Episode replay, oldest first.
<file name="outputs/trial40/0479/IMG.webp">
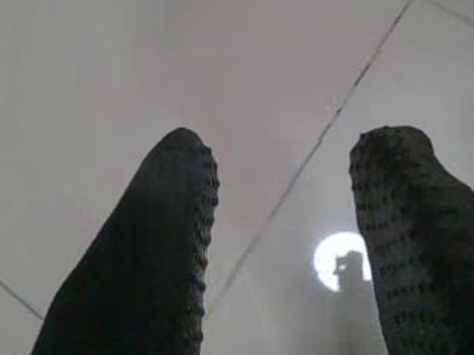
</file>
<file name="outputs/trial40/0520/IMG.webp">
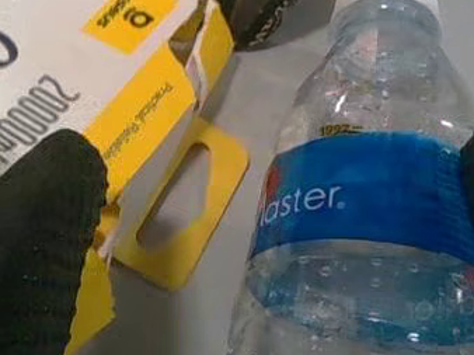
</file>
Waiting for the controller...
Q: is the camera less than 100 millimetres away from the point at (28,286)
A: Yes.
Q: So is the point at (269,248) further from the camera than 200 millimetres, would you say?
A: No.
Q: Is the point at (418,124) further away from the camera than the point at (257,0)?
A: No.
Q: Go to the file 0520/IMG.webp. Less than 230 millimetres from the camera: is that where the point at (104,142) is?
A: Yes.
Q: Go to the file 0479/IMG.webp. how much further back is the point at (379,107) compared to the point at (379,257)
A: 569 millimetres.
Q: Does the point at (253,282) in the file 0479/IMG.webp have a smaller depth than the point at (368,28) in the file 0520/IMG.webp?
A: No.
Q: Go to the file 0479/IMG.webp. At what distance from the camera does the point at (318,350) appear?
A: 636 millimetres.
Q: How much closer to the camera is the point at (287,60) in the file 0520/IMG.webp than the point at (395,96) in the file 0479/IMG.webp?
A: 462 millimetres.
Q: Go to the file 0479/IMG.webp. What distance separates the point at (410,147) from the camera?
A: 87 millimetres.
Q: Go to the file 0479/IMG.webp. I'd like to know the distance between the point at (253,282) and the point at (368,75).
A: 277 millimetres.
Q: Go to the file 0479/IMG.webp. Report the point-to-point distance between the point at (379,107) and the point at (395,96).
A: 22 millimetres.
